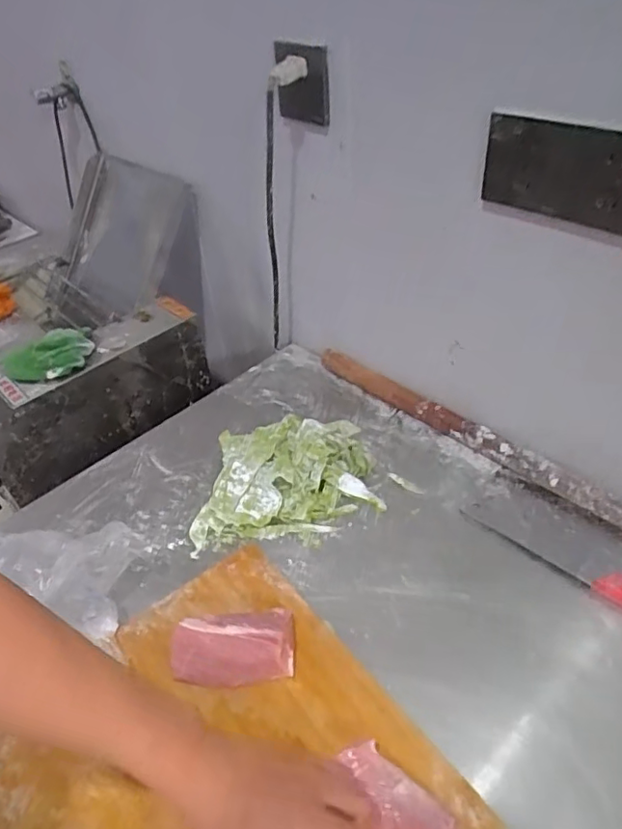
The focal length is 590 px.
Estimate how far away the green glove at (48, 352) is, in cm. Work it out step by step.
Opposite edges: (7, 377), (88, 334)
Actual size ≈ 14.9 cm
Size in the image = sqrt((88 - 7)^2 + (377 - 334)^2) = 92 px
Distance = focal length * actual size / size in the image = 590 * 14.9 / 92 = 95.6 cm
